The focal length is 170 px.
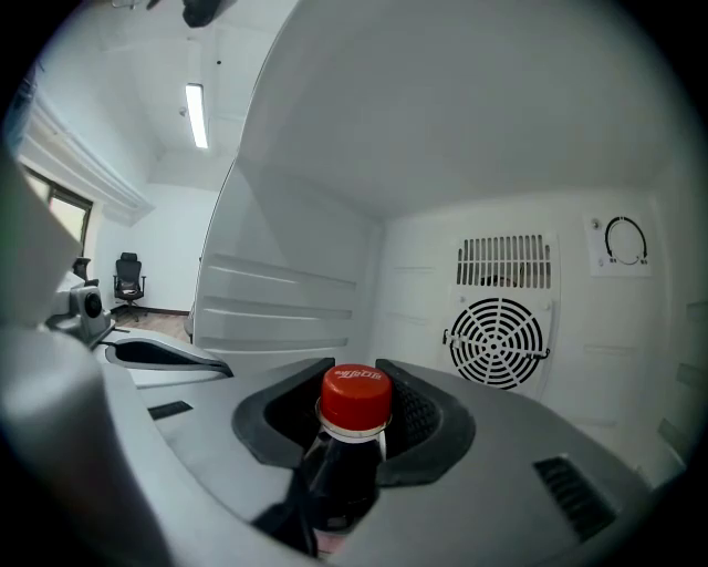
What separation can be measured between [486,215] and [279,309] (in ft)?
0.788

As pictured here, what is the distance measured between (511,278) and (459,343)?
0.254ft

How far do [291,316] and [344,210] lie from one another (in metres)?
0.145

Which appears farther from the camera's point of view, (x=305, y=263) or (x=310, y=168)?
(x=305, y=263)

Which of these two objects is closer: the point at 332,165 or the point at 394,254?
the point at 332,165

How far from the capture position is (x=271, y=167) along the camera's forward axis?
14.3 centimetres

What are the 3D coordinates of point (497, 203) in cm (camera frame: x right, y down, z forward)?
(14.1, -7.3, 12.9)

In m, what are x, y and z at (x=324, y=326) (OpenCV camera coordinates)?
(-0.040, 0.064, 0.208)

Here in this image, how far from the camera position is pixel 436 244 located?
181 mm

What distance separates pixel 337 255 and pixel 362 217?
0.212 ft

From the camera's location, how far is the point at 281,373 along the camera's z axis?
0.238 feet

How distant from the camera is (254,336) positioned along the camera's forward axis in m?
0.156

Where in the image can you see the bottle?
(352,455)

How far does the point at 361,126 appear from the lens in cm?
9.4

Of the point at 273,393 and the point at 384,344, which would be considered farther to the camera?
the point at 384,344

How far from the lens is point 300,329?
7.40 inches

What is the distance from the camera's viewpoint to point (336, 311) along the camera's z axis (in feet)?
0.717

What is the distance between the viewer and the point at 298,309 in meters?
0.185
